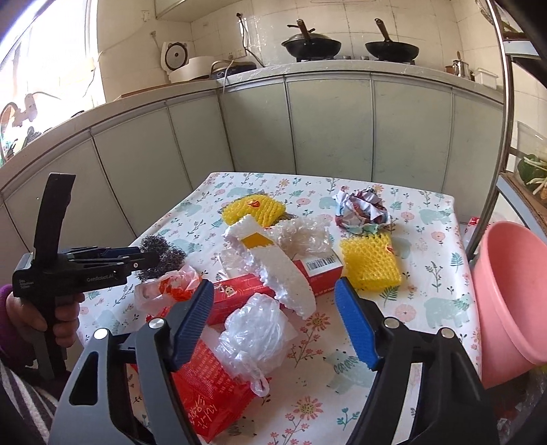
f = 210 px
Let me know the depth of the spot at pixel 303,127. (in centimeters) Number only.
94.0

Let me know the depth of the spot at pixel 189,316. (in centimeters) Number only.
8.0

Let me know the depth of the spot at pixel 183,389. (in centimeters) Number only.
10.1

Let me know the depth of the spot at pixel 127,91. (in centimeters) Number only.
89.9

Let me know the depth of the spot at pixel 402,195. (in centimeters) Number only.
31.1

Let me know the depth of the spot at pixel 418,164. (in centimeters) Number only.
81.2

